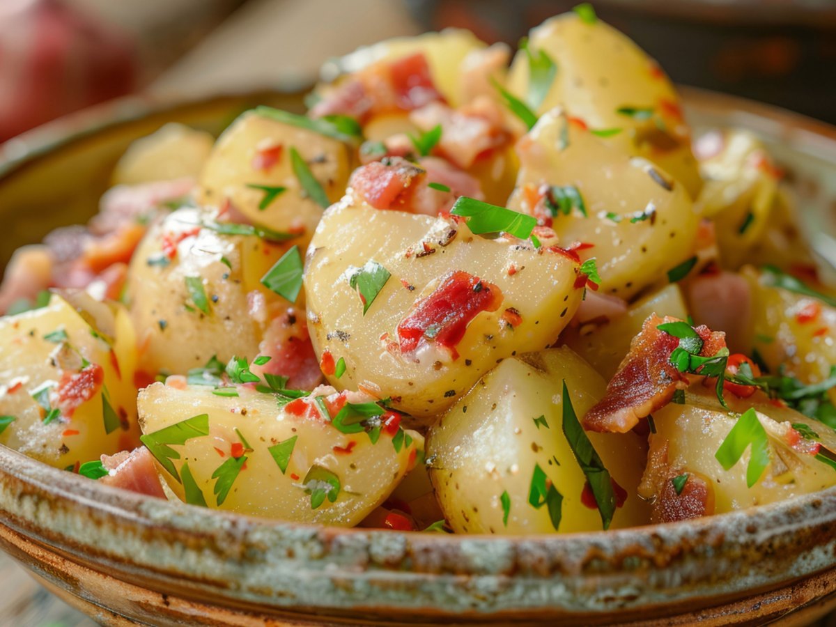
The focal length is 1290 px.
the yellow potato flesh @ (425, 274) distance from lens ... 232 mm
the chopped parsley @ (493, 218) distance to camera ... 238 mm
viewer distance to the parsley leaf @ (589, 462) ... 224 mm
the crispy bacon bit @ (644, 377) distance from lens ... 228 mm
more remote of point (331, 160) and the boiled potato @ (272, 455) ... Point (331, 160)
